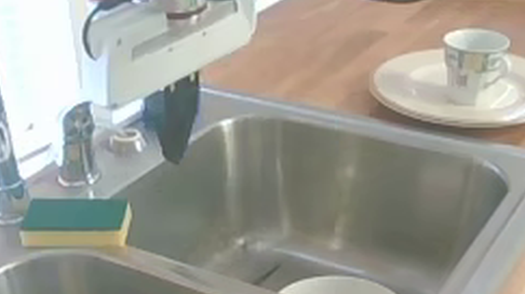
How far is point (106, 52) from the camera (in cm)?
71.0
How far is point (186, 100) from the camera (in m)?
0.827
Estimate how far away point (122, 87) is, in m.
0.739
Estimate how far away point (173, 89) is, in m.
0.805
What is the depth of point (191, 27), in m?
0.778
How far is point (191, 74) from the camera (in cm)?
81.4
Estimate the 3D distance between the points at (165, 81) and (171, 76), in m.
0.008
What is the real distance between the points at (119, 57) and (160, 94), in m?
0.084
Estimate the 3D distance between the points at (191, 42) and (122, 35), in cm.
9.1
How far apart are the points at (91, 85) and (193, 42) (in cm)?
11.1
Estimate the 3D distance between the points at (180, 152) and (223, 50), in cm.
10.8
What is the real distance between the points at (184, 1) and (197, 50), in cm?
7.6
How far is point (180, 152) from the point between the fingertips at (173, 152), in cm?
1.4
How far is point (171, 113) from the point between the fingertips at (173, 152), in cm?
5.8
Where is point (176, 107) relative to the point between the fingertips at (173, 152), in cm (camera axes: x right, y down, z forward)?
0.5, -3.7, -4.9
